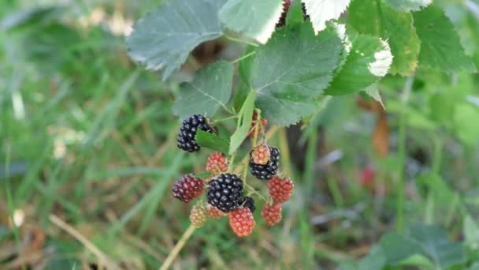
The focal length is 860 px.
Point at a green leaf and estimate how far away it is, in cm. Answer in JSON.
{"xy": [294, 72], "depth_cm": 49.2}
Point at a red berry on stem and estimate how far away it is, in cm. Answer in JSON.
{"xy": [242, 221], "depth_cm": 49.0}
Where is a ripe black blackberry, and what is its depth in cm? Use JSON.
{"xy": [225, 192], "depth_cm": 47.6}
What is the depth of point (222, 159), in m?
0.494
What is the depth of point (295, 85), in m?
0.491
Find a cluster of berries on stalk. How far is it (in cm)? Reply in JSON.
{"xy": [231, 182], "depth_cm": 47.7}
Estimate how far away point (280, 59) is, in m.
0.492
